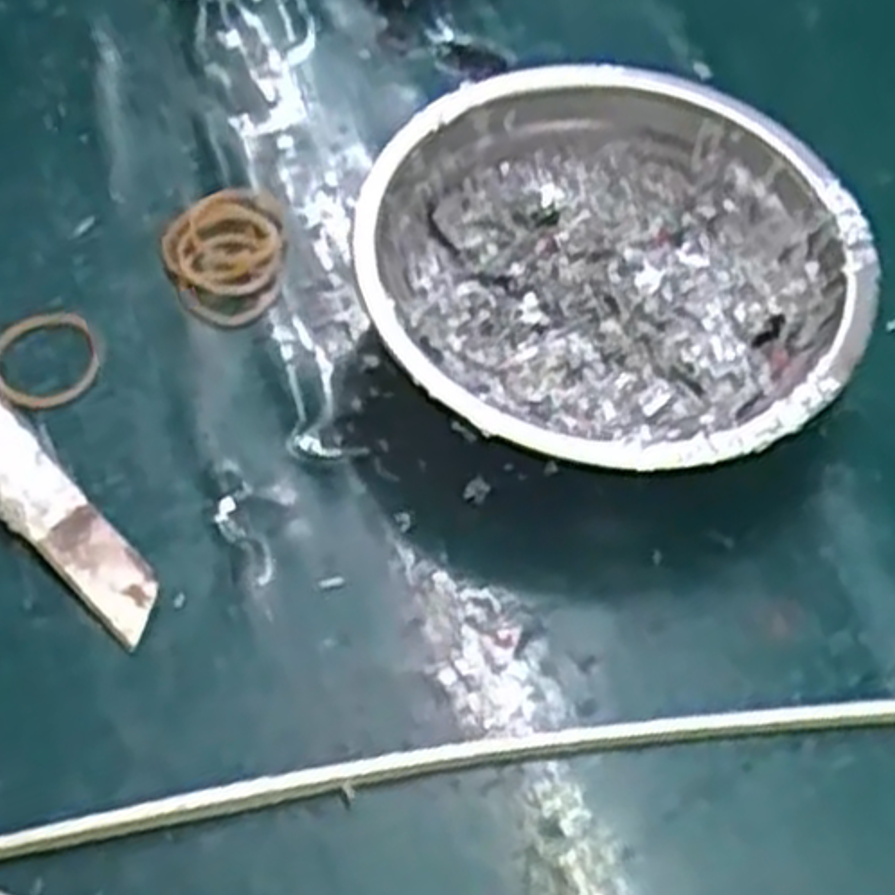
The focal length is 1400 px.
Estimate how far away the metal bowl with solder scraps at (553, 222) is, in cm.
36.1
